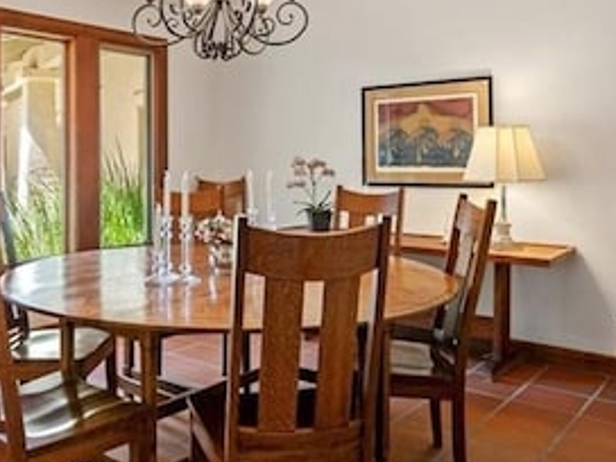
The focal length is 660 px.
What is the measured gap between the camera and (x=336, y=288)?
1791 millimetres

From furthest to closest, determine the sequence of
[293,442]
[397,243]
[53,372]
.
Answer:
1. [397,243]
2. [53,372]
3. [293,442]

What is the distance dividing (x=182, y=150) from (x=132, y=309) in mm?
3342

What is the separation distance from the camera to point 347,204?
11.8ft

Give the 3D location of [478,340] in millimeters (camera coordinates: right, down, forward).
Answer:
(1037, 667, 4508)

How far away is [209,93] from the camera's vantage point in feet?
17.7

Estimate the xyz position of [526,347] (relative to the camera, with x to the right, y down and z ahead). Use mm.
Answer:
(1274, 675, 4355)

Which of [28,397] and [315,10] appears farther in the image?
[315,10]

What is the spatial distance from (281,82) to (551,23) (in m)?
1.94

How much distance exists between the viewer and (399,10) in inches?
178

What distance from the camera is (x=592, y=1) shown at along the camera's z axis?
12.9 feet

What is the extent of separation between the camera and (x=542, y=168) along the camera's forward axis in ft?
13.6

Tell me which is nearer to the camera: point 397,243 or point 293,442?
point 293,442

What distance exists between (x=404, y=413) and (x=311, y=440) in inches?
65.0

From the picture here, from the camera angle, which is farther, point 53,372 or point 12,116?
point 12,116

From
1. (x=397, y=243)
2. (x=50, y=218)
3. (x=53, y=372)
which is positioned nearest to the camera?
(x=53, y=372)

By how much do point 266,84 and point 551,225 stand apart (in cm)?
230

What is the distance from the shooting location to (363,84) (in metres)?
4.73

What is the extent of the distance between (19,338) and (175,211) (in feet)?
5.57

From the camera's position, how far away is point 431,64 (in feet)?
14.6

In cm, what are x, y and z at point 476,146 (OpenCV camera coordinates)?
(94, -51, 399)

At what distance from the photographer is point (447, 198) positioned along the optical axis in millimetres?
4536

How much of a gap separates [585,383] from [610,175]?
115cm
